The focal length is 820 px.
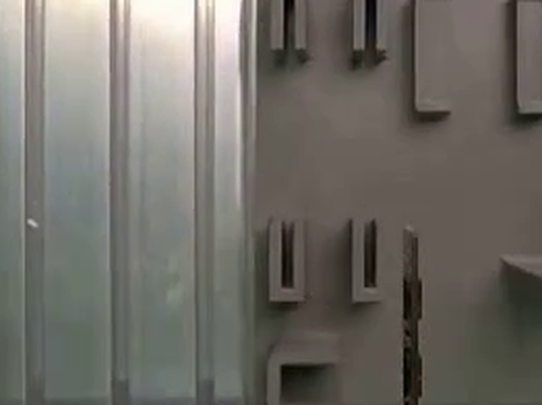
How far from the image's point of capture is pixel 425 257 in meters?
0.377

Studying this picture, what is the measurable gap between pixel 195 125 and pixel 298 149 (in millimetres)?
50

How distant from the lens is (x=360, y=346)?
15.00 inches

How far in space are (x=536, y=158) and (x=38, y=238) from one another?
0.774ft

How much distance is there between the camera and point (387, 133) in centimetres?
37.8

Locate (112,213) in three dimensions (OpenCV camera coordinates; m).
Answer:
(-0.073, 0.005, 0.394)

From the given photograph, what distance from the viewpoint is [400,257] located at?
0.369m

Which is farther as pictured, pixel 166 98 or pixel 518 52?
pixel 166 98

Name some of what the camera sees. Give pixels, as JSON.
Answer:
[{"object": "stick", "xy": [412, 337]}]

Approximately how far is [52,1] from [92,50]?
30mm

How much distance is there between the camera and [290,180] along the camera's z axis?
0.382 metres

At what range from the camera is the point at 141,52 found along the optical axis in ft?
1.285

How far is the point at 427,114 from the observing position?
37.2 centimetres

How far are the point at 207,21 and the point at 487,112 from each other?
0.138 m

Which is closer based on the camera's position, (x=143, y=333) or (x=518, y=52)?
(x=518, y=52)

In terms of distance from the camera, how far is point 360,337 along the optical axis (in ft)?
1.250

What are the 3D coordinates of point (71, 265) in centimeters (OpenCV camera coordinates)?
(-9.2, 2.9, 39.6)
